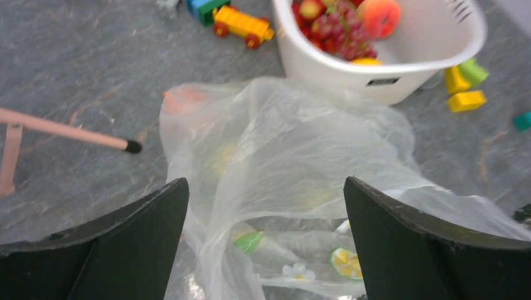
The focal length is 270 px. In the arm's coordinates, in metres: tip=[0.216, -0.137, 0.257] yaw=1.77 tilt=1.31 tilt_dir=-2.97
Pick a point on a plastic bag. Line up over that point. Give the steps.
Plastic bag: at (273, 246)
Going straight down, the gripper lands at: (253, 236)
Offset right in the image ≈ 0.027 m
Offset up in the image ≈ -0.012 m
Image right, in the arm's axes = (cos(yaw), sin(yaw)) = (cos(1.77), sin(1.77)) = (-0.198, 0.980)
Image up, in the arm's axes = (-sin(yaw), cos(yaw)) = (-0.980, -0.198)
Move = offset right × image right + offset up × image up = 0.027 × (-0.198, 0.980) + (-0.012) × (-0.980, -0.198) = (0.006, 0.029) m
New position = tip + move = (0.216, -0.137) + (0.006, 0.029) = (0.222, -0.108) m
Length of the move = √(0.006² + 0.029²) = 0.030 m
Lined up before moving (within 0.02 m)? 0.030 ≥ 0.02, so no
